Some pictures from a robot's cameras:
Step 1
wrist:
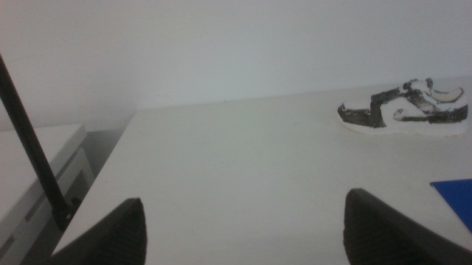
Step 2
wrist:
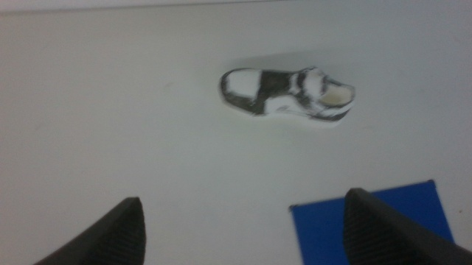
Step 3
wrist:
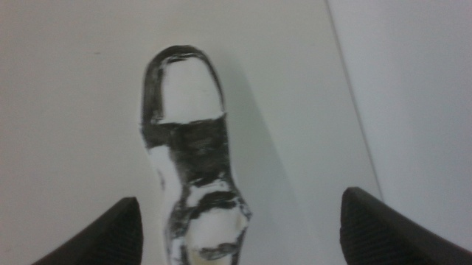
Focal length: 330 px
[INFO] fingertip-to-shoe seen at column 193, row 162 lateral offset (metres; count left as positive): +0.029
